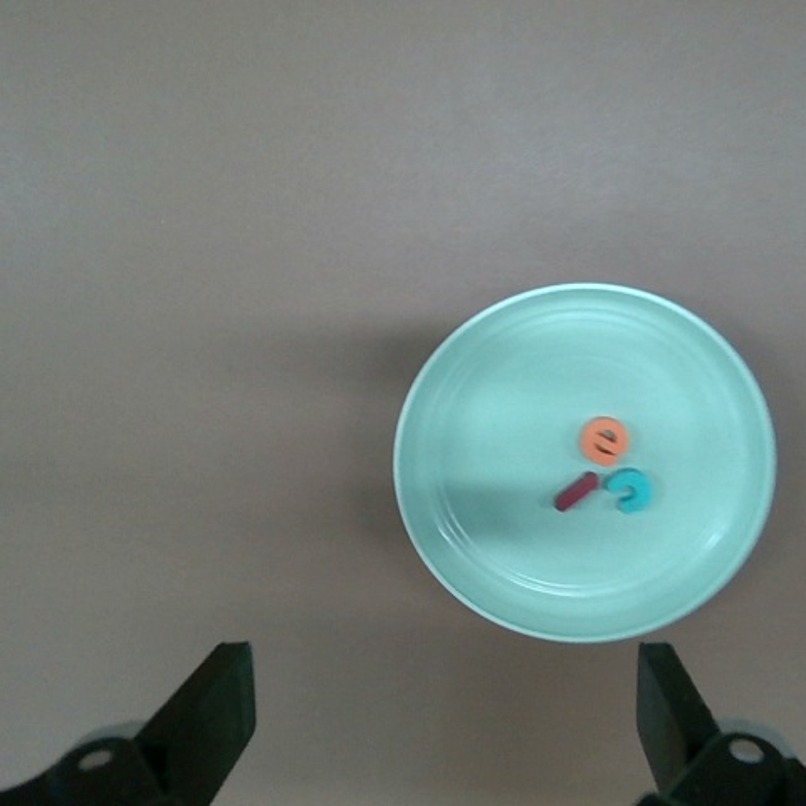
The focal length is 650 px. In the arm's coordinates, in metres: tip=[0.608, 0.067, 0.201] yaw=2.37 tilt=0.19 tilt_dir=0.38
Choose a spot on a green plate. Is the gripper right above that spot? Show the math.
Green plate: at (501, 437)
Where the gripper would land: (497, 429)
Offset right in the picture: about 0.002 m
Offset up in the picture: about -0.004 m
Picture right, in the arm's axes = (cos(yaw), sin(yaw)) = (cos(2.37), sin(2.37)) = (-0.717, 0.697)
Picture up, in the arm's axes = (-sin(yaw), cos(yaw)) = (-0.697, -0.717)
Move = offset right * picture right + offset up * picture up = 0.002 * (-0.717, 0.697) + (-0.004) * (-0.697, -0.717) = (0.001, 0.004) m
Target = tip + move = (0.608, 0.067) + (0.001, 0.004) = (0.609, 0.071) m
Length of the move = sqrt(0.001^2 + 0.004^2) = 0.004 m
Lined up (within 0.02 m)? 0.004 < 0.02, so yes
